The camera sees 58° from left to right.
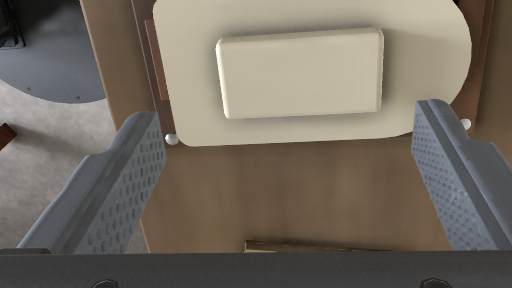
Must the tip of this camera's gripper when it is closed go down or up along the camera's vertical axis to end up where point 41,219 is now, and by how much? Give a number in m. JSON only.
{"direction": "down", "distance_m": 0.023}

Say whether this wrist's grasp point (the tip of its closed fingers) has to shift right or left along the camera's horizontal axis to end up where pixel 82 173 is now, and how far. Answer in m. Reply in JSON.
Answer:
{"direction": "left", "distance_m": 0.058}

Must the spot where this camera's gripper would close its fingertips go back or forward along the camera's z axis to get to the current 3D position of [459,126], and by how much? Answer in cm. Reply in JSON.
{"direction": "back", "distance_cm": 2.8}

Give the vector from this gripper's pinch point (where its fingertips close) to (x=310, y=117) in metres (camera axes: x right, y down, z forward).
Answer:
(0.016, -0.008, 0.058)

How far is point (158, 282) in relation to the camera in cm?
7.4

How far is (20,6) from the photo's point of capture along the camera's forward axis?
853 millimetres

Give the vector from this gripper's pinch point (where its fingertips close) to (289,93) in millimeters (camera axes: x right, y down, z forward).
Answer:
(5, -17, 39)

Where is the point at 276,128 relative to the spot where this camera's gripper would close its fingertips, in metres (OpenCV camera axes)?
(0.000, -0.003, 0.062)

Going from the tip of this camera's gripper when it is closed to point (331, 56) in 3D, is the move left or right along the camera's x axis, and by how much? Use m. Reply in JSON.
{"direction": "right", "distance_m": 0.021}

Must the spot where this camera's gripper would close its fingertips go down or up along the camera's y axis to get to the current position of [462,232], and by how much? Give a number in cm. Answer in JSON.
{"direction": "down", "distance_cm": 2.5}

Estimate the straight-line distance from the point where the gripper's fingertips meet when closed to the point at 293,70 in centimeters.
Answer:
4.4

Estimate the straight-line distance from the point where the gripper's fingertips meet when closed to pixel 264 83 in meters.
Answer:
0.044

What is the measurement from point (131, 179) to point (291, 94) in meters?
0.091

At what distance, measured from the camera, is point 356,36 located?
190mm

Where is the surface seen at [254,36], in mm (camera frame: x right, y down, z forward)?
(-1, -46, 199)

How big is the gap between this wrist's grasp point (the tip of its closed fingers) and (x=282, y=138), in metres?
0.065

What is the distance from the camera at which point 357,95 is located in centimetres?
20.1

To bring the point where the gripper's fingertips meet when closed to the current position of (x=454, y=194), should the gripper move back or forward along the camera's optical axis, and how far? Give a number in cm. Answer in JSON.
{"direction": "back", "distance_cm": 4.9}

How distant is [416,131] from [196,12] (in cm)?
10.5

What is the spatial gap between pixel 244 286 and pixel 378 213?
257 mm
